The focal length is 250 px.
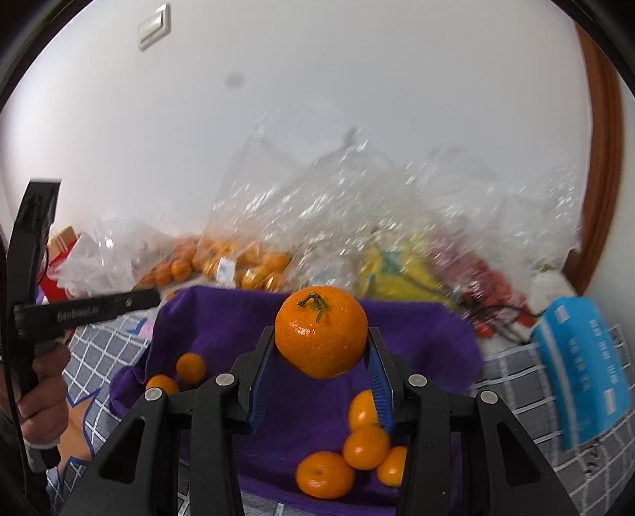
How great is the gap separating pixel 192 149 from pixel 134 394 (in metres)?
0.388

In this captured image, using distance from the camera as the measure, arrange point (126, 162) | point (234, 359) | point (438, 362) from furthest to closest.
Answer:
point (126, 162) → point (234, 359) → point (438, 362)

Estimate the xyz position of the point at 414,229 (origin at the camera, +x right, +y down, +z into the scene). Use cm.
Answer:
(10.5, -3.2, 25.3)

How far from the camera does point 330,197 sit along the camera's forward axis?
312 millimetres

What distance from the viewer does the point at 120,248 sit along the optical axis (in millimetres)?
294

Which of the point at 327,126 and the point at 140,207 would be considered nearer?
the point at 327,126

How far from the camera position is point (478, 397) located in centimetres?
6.0

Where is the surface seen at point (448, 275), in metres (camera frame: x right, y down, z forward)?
(0.149, 0.019, 0.252)

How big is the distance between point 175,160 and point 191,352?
0.345 meters

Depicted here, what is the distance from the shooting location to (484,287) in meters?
0.245

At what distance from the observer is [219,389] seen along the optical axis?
0.222 feet

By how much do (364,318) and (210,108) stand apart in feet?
1.313

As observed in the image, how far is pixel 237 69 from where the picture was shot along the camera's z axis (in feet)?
0.923

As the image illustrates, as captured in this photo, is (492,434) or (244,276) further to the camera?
(244,276)

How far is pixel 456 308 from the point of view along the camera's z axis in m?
0.242

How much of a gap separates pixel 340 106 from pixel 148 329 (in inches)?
16.96

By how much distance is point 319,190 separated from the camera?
1.053ft

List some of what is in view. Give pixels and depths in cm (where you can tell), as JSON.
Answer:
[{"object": "large orange", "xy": [322, 330], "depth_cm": 9.7}, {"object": "light switch", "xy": [155, 27]}, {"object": "blue tissue pack", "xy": [585, 370]}]
